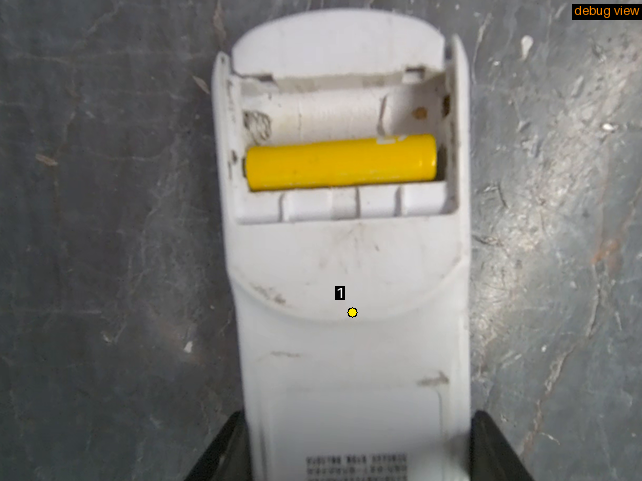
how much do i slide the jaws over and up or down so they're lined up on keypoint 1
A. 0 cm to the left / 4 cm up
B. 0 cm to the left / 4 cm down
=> A. 0 cm to the left / 4 cm up
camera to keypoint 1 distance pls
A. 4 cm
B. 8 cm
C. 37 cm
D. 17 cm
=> B. 8 cm
